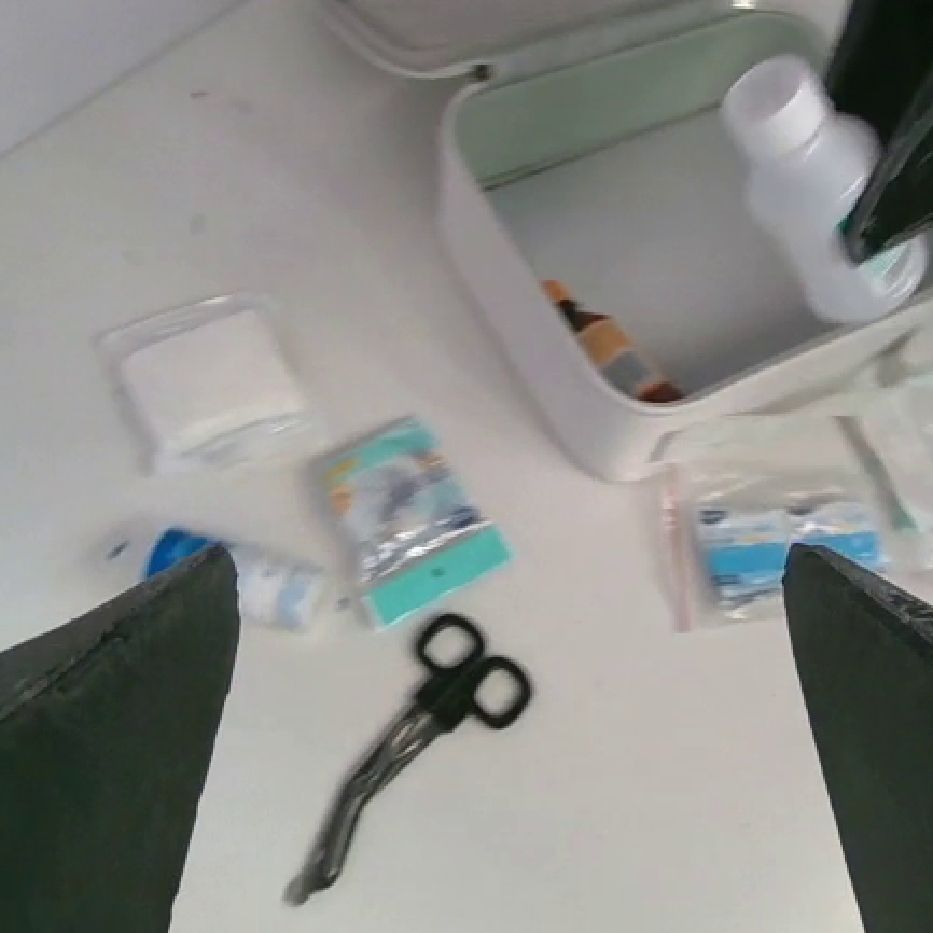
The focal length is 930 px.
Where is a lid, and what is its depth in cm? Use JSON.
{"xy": [438, 5], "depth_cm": 55.9}
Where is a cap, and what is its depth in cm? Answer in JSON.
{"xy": [774, 108], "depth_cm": 29.0}
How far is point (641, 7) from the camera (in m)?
0.532
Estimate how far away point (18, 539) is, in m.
0.459
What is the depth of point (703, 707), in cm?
45.8
